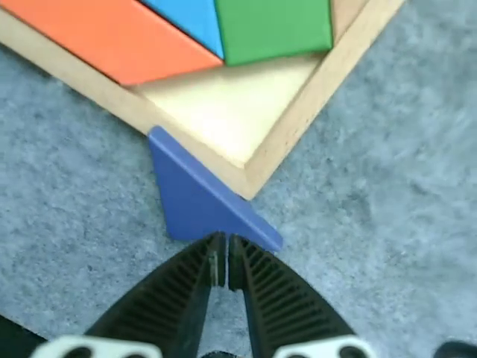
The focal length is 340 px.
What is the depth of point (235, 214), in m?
0.132
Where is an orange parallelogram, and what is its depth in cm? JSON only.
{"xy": [128, 42], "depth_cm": 11.2}
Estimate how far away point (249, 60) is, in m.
0.111
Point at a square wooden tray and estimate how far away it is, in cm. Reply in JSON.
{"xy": [241, 117], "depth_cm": 12.6}
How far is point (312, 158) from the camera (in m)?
0.133
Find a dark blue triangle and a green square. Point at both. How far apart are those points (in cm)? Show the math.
Dark blue triangle: pixel (199, 205), depth ≈ 13.2 cm
Green square: pixel (261, 30), depth ≈ 10.8 cm
Gap across the image ≈ 6.2 cm
Depth gap = 13.2 - 10.8 = 2.4 cm
Straight-line distance = sqrt(gap across the image^2 + depth gap^2) = sqrt(6.2^2 + 2.4^2) = 6.6 cm
